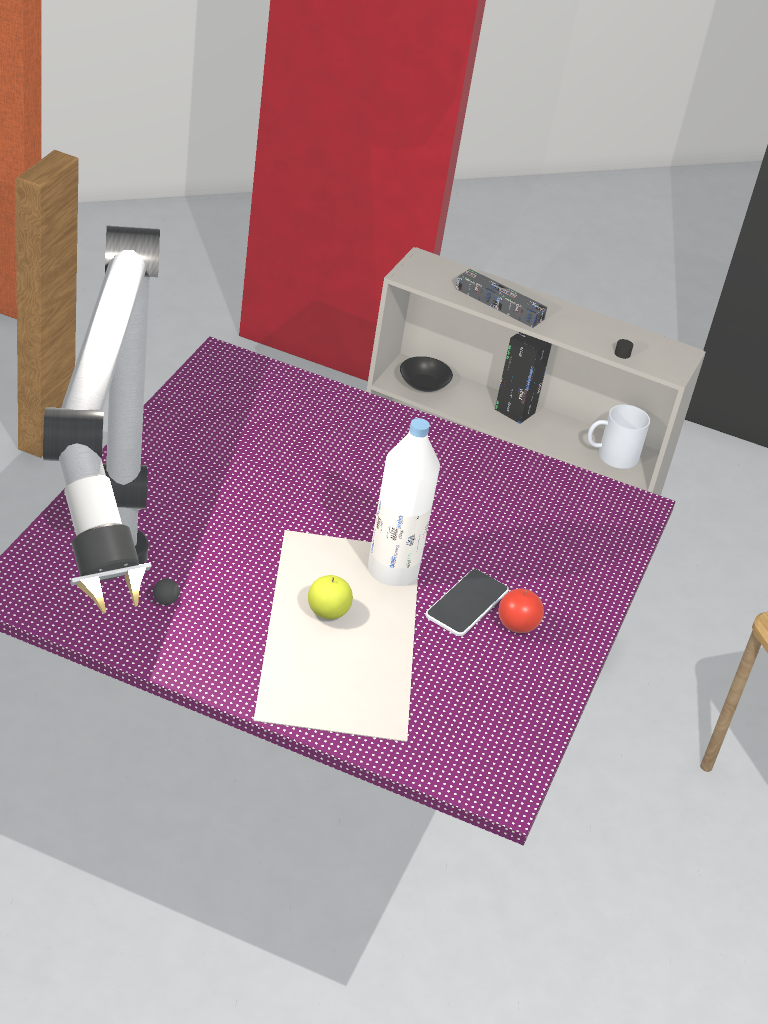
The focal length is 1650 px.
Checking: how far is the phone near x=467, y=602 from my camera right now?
2.76 meters
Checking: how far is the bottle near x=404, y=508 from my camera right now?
2.67 meters
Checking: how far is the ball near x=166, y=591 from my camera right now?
2.64 meters
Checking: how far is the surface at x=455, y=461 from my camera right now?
3.06 meters
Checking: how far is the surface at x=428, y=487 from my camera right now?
2.65 meters
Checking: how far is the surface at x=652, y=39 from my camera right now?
5.59 meters
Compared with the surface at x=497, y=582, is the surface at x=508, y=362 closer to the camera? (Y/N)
N
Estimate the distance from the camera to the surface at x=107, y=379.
2.25 meters
